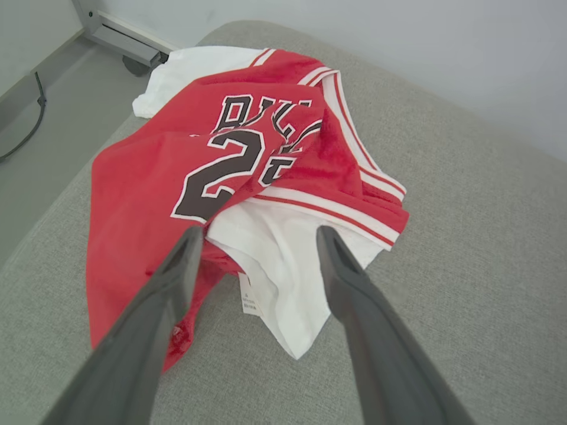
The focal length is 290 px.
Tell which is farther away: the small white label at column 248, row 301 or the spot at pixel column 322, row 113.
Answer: the spot at pixel column 322, row 113
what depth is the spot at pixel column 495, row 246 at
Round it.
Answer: 27 centimeters
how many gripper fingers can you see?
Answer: two fingers
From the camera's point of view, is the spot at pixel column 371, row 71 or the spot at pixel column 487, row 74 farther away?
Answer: the spot at pixel column 487, row 74
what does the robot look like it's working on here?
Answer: handling or folding clothes
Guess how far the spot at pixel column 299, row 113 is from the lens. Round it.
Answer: 23 centimeters
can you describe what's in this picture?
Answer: a crumpled red and white sports jersey with black lettering lies with some white fabric on a grey surface, with two dark gripper fingers reaching in from the bottom.
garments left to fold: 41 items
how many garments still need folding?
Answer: there are 41 items left to fold.
